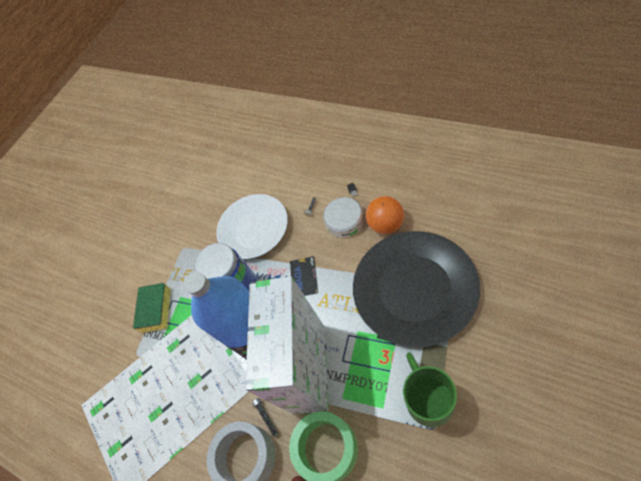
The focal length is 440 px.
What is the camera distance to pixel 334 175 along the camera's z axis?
1013 mm

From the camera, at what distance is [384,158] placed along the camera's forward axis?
1005mm

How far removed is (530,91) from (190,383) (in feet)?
6.07

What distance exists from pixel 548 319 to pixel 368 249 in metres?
0.35

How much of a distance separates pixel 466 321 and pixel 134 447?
2.111 ft

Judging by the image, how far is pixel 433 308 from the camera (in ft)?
2.64

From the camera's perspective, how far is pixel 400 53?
7.331 feet

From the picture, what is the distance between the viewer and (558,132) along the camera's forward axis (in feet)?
5.90

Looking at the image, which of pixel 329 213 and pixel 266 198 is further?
pixel 266 198

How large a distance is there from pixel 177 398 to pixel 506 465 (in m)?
0.58

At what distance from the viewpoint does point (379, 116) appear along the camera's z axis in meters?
1.07

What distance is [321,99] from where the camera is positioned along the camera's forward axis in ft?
7.22

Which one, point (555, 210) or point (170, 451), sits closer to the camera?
point (170, 451)

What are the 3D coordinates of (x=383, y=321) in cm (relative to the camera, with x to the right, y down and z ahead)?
(11.5, 14.8, 80.8)

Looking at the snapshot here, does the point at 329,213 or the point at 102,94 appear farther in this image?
the point at 102,94

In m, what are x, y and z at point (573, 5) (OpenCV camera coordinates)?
(1.223, -1.136, 2.127)

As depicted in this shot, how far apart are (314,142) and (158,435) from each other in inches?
28.08

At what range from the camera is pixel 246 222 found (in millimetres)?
999

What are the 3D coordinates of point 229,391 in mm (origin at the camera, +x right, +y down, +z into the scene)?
(-169, 281, 819)

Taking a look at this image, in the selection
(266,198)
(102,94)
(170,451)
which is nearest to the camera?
(170,451)

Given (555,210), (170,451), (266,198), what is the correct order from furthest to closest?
(266,198) > (555,210) > (170,451)

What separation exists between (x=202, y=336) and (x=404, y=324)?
0.40 metres

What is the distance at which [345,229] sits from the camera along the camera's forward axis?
89.8cm
